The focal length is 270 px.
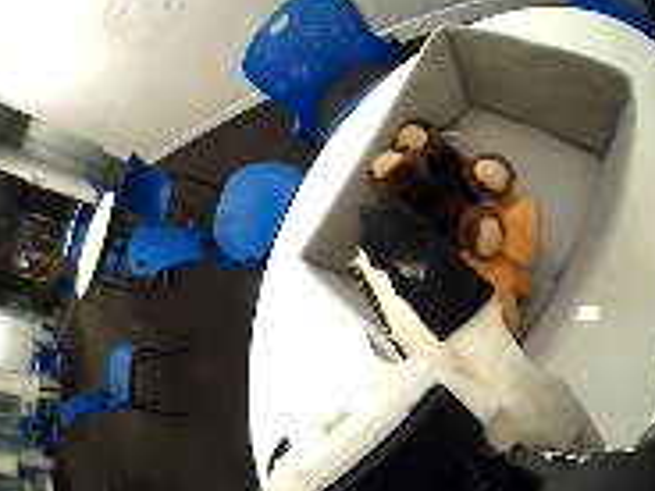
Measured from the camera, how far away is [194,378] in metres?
1.666

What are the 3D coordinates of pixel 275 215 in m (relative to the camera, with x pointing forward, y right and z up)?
(1.083, -0.205, 0.124)

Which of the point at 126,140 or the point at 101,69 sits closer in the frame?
the point at 101,69

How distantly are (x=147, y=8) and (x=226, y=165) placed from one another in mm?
1543

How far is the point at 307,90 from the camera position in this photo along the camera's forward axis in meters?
0.929

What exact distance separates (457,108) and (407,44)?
176.0cm

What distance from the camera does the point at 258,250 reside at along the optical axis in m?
1.045

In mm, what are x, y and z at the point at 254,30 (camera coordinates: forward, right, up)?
(1606, -430, 1614)

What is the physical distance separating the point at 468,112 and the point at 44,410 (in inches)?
257.62

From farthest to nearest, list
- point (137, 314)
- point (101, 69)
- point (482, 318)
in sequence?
point (137, 314), point (101, 69), point (482, 318)

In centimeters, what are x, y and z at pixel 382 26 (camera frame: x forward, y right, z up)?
(152.4, 47.7, 143.7)

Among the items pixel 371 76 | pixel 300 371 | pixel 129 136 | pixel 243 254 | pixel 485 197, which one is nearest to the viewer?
pixel 485 197

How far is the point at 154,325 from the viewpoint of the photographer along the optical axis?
2143 millimetres

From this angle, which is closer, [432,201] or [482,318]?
[482,318]

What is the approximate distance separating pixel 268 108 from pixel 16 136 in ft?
15.777

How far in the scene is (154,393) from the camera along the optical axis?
6.017 feet

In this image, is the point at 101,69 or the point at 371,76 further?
the point at 101,69

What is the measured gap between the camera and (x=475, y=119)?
0.379 metres

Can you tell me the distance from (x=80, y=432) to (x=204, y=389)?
3.465 metres

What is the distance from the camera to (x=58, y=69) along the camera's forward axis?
1.434 metres

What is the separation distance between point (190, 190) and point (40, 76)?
2244 millimetres

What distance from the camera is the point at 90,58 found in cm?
147.2

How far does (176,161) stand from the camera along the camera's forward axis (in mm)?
3134
